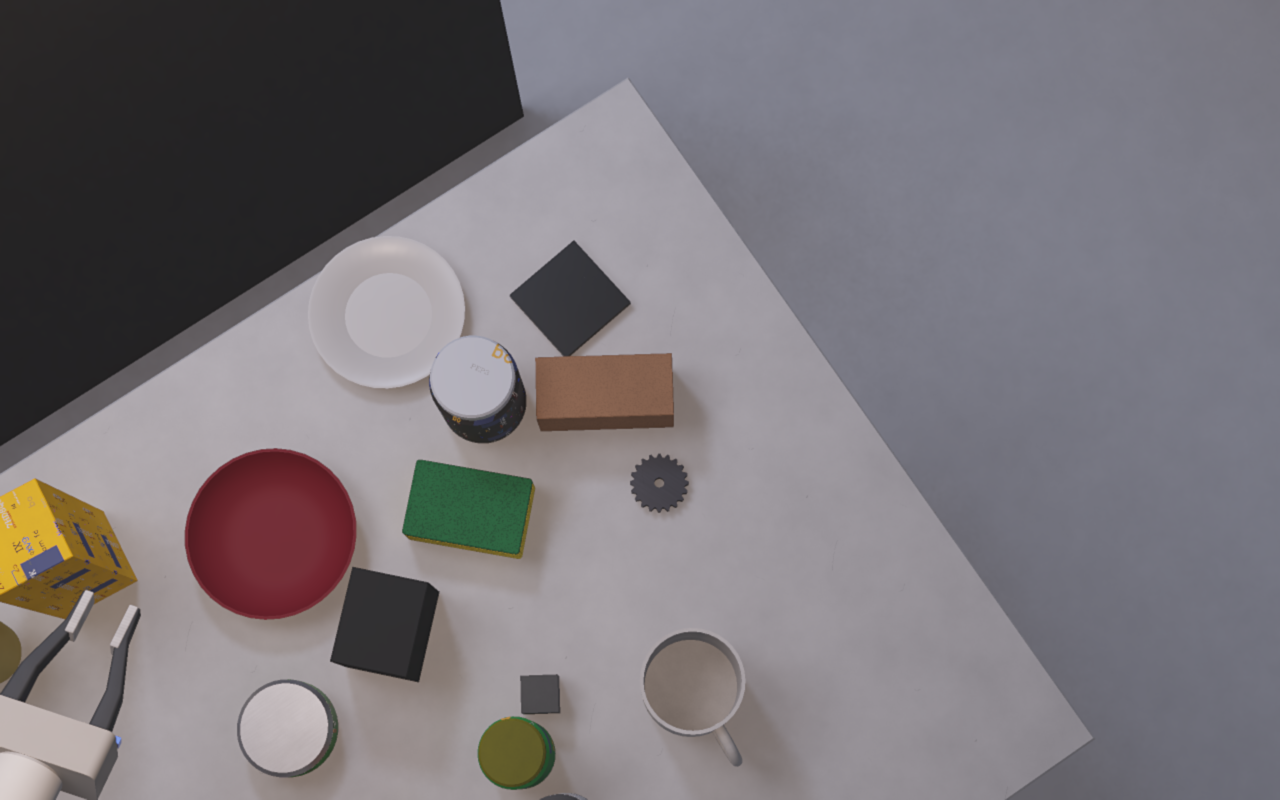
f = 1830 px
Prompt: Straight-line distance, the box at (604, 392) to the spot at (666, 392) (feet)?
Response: Approximately 0.2 ft.

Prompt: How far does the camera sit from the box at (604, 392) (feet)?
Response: Approximately 5.4 ft.

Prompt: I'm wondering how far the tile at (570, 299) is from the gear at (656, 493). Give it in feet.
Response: Approximately 0.7 ft.

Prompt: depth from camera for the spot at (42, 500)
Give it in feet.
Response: Approximately 4.9 ft.

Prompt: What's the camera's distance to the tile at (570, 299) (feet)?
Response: Approximately 5.6 ft.

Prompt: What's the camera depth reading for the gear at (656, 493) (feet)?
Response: Approximately 5.5 ft.

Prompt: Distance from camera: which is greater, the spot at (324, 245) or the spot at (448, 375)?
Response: The spot at (324, 245).

